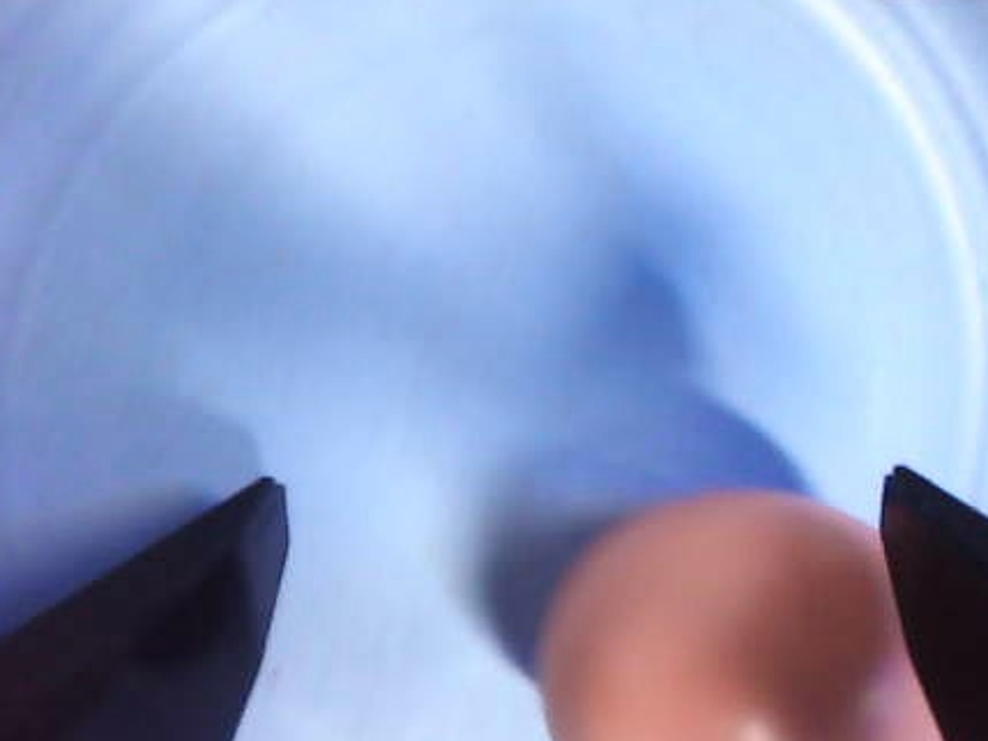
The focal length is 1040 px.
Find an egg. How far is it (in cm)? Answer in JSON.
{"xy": [722, 661], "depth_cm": 11.7}
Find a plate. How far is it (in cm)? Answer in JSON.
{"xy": [378, 104], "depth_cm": 14.3}
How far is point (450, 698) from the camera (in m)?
0.155
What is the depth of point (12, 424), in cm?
12.5
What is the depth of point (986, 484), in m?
0.173
